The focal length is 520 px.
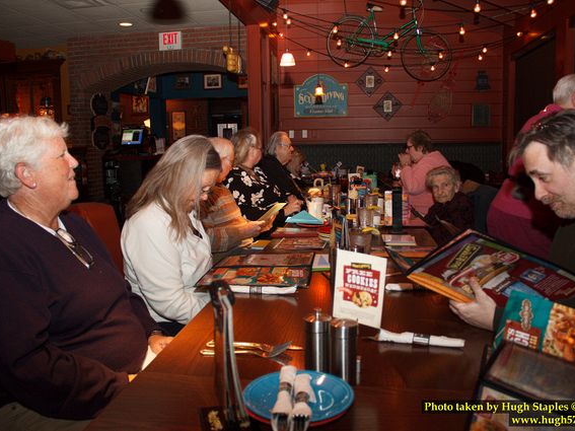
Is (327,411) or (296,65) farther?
(296,65)

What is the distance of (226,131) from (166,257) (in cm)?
1201

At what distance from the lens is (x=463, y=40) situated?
897cm

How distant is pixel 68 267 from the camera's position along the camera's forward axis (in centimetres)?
164

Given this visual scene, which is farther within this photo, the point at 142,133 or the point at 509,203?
the point at 142,133

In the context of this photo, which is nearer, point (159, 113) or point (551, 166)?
point (551, 166)

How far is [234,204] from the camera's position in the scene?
354 cm

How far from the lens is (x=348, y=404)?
3.40 ft

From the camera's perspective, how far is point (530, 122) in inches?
138

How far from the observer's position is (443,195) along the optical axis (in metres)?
4.01

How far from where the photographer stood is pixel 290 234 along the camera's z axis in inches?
127

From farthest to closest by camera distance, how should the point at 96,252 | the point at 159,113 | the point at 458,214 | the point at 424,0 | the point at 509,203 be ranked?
1. the point at 159,113
2. the point at 424,0
3. the point at 458,214
4. the point at 509,203
5. the point at 96,252

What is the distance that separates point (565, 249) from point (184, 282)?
5.07 ft

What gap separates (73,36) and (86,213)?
861 cm

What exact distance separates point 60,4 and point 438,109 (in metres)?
6.40

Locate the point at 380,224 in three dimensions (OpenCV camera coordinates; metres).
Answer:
(0.65, 0.06, 3.58)

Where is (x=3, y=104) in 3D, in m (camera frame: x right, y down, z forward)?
(-5.99, -2.33, 10.86)

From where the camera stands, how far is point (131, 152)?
10.1 meters

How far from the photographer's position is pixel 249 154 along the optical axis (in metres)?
4.38

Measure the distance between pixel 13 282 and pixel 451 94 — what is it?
8921 millimetres

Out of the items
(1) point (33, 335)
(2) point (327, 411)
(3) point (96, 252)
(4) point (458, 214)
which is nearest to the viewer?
(2) point (327, 411)

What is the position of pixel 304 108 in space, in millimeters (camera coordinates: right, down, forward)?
(318, -1986, 9549)

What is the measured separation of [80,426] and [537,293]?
1.38 m
